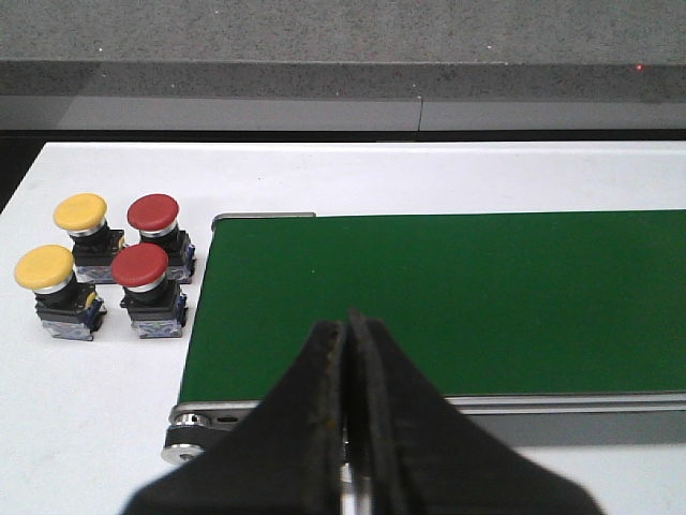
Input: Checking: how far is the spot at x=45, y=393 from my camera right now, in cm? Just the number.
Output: 37.7
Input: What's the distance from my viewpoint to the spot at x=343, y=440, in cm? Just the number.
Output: 10.2
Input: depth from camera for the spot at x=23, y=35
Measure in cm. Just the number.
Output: 55.0
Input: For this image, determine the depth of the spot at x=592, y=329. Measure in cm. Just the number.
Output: 33.3
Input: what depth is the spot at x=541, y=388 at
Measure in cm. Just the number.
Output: 30.6
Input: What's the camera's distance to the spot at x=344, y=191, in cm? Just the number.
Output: 52.6
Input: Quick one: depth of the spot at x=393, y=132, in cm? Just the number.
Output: 58.2
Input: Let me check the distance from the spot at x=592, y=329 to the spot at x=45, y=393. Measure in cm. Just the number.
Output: 37.5
